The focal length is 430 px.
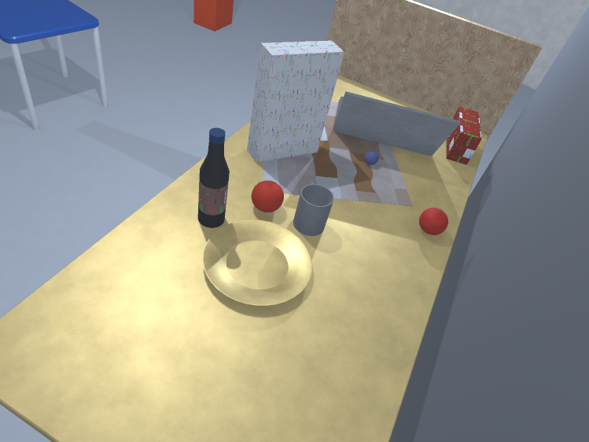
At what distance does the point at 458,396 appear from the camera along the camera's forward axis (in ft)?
2.174

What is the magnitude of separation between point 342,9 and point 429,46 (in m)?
0.331

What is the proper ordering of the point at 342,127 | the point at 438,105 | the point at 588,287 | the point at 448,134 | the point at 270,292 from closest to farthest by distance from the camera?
the point at 588,287 < the point at 270,292 < the point at 448,134 < the point at 342,127 < the point at 438,105

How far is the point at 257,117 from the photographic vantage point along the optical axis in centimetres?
107.5

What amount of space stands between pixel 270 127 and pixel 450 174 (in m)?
0.565

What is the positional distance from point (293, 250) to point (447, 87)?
0.945 meters

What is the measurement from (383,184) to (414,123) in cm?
18.8

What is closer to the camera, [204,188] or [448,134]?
[204,188]

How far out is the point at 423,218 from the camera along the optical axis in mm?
1045

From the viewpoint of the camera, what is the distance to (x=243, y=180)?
3.563ft

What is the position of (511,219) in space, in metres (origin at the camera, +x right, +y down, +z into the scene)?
(0.436, -0.004, 0.872)

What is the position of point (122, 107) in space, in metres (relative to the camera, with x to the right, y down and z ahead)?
(-0.951, -0.627, 2.376)

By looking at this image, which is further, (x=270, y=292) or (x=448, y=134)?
(x=448, y=134)

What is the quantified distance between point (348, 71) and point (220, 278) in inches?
43.36

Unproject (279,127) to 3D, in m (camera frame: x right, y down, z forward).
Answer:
(-0.038, -0.237, 1.097)

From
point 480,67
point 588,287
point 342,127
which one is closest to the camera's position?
point 588,287

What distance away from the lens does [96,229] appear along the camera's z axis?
68.83 inches

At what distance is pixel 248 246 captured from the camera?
930 millimetres

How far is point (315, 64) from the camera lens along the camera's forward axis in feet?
3.317

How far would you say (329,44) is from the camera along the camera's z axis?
1038 mm

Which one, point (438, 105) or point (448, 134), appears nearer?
point (448, 134)

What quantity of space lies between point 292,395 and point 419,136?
32.52 inches

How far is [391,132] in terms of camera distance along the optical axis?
125.8cm
